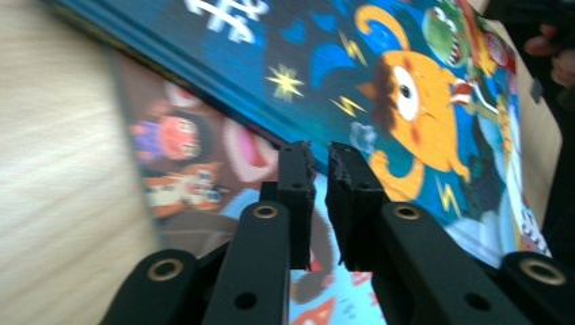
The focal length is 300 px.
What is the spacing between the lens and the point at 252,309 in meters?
0.05

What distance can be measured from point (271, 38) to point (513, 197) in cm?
19.7

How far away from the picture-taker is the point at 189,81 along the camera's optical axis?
10.7cm

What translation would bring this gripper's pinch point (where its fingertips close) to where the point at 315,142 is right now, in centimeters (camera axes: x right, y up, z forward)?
(0.2, 1.0, 1.3)

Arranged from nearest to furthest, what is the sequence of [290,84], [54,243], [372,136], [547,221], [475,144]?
[54,243]
[290,84]
[372,136]
[475,144]
[547,221]

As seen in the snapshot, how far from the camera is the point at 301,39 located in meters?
0.14

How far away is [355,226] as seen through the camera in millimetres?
75

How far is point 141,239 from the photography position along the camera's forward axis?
10.9 cm

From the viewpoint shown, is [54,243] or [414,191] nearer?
[54,243]

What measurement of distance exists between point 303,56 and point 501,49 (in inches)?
9.26

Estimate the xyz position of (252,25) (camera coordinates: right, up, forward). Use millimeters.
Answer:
(-15, 58, 124)

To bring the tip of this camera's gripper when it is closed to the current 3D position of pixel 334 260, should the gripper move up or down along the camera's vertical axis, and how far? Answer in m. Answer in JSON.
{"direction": "down", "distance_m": 0.042}

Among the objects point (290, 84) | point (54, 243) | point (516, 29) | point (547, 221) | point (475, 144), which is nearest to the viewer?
point (54, 243)

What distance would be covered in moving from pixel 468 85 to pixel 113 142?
232mm

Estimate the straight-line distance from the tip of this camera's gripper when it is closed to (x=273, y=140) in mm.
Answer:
19

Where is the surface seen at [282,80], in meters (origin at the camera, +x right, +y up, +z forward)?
(-0.002, 0.035, 0.125)

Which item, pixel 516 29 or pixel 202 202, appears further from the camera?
pixel 516 29

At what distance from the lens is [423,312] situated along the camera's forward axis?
5.0 centimetres

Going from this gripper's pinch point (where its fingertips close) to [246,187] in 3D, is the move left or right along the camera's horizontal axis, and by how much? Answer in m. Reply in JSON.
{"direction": "left", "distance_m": 0.026}

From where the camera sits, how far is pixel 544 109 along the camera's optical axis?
0.40 m

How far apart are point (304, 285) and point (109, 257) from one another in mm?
73

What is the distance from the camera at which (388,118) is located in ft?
0.54

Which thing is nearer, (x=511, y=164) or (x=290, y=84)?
(x=290, y=84)

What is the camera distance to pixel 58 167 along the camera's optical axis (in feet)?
0.33

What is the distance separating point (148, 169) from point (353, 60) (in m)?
0.12

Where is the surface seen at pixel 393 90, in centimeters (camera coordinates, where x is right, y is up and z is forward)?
(6.3, 4.2, 17.3)
